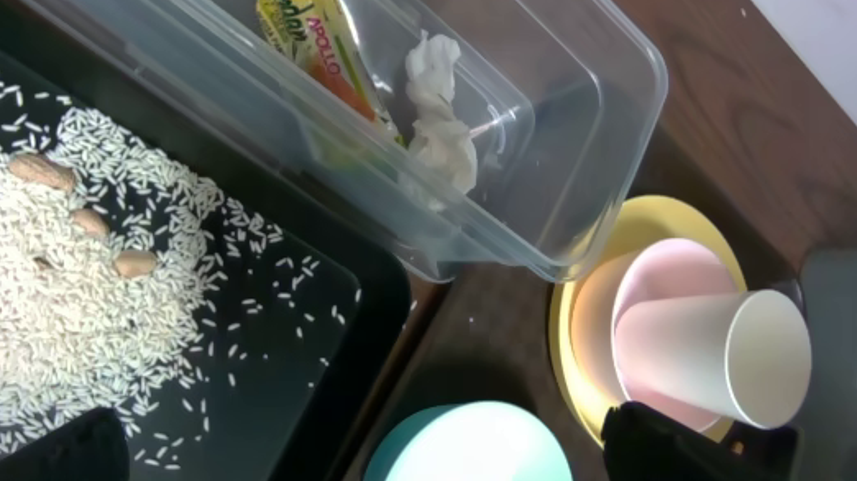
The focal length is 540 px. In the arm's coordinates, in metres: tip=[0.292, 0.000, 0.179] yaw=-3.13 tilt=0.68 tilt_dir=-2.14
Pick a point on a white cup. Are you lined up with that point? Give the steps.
White cup: at (734, 361)
Spot straight below the gripper: (208, 345)
Offset right in the picture: about 0.257 m
Offset up in the picture: about -0.009 m
Picture right, in the arm's axes = (cos(yaw), sin(yaw)) = (cos(-3.13), sin(-3.13)) = (-1.000, -0.012)
Picture up, in the arm's axes = (-sin(yaw), cos(yaw)) = (0.012, -1.000)
Move = offset right * picture right + offset up * picture up = 0.257 * (-1.000, -0.012) + (-0.009) * (0.012, -1.000) = (-0.257, 0.006) m
Target = tip + move = (0.292, 0.000) + (-0.257, 0.006) = (0.035, 0.006) m
Length of the move = sqrt((-0.257)^2 + 0.006^2) = 0.257 m
Lined up (within 0.02 m)? 0.257 >= 0.02, so no
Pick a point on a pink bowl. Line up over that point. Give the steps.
Pink bowl: at (662, 284)
Spot straight below the gripper: (208, 345)
Offset right in the picture: about 0.286 m
Offset up in the picture: about 0.034 m
Picture right, in the arm's axes = (cos(yaw), sin(yaw)) = (cos(-3.13), sin(-3.13)) = (-1.000, -0.012)
Picture up, in the arm's axes = (-sin(yaw), cos(yaw)) = (0.012, -1.000)
Move = offset right * picture right + offset up * picture up = 0.286 * (-1.000, -0.012) + 0.034 * (0.012, -1.000) = (-0.286, -0.037) m
Target = tip + move = (0.292, 0.000) + (-0.286, -0.037) = (0.006, -0.037) m
Length of the move = sqrt((-0.286)^2 + (-0.037)^2) = 0.288 m
Lined up before moving (within 0.02 m)? 0.288 >= 0.02, so no
